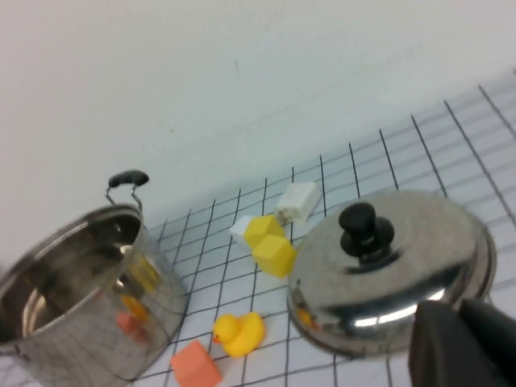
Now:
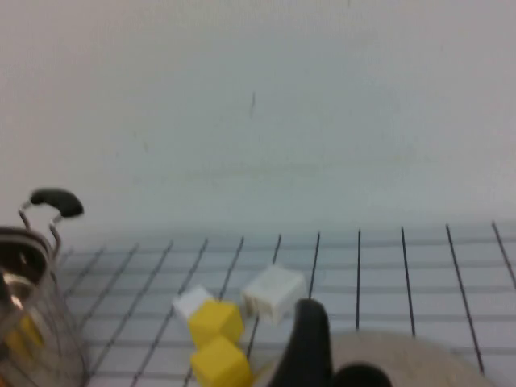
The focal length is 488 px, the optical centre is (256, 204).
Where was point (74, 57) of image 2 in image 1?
[102, 85]
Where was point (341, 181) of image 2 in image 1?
[324, 110]
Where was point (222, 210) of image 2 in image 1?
[243, 163]
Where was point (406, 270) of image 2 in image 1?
[388, 156]
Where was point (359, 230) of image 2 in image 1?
[349, 142]
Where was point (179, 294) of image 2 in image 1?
[232, 225]
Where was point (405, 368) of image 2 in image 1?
[390, 207]
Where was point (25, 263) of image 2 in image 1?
[120, 230]
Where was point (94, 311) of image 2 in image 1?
[177, 258]
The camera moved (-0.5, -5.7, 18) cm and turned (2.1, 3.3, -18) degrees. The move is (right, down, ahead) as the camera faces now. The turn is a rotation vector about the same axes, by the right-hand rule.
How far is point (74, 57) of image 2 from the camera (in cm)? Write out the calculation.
Same point in image 1: (102, 85)
Lens distortion: small
Corrected for the turn = (102, 85) rotated by (-2.1, -3.3, 18) degrees = (115, 55)
Parallax in x = 115 - 74 = 41 px
Pixels from centre = 115 - 256 = -141 px
Depth = (focal length · move right - pixels from centre · move ahead) / parallax = (488 · (-0.5) - (-141) · 18) / 41 = (-244 - (-2538)) / 41 = 2294 / 41 = 56.0 cm
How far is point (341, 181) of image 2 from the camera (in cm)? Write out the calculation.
Same point in image 1: (324, 110)
Lens distortion: small
Corrected for the turn = (324, 110) rotated by (-2.1, -3.3, 18) degrees = (318, 150)
Parallax in y = 150 - 181 = -31 px
Pixels from centre = 150 - 204 = -54 px
Depth = (focal length · move down - pixels from centre · move ahead) / parallax = (488 · (-5.7) - (-54) · 18) / (-31) = (-2781.6 - (-972)) / (-31) = -1809.6 / (-31) = 58.4 cm
